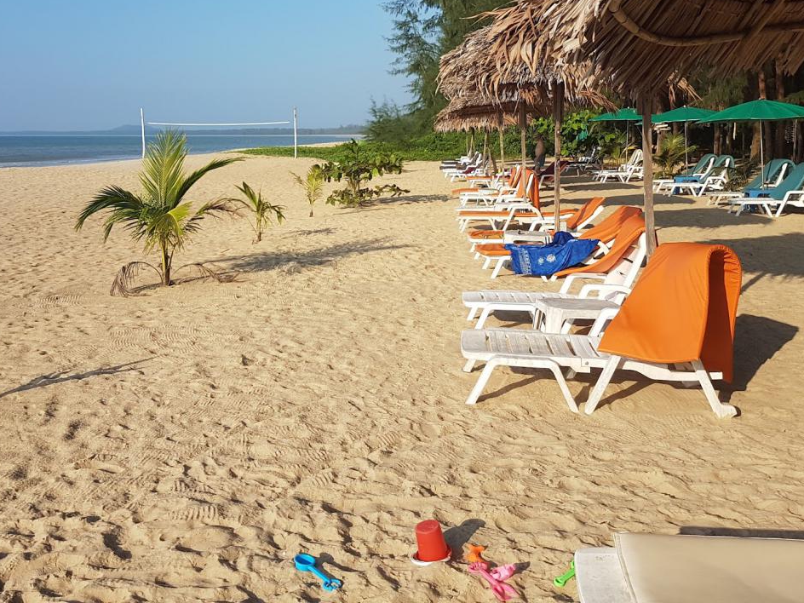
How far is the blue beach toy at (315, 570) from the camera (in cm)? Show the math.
Edge pixels: (295, 555), (339, 589)
Actual size ≈ 19.0 cm
Size in the image = √((339 - 295)² + (589 - 555)²) = 56 px
Focal length ≈ 770 px
Depth = focal length · actual size / size in the image = 770 · 19.0 / 56 = 261.2 cm
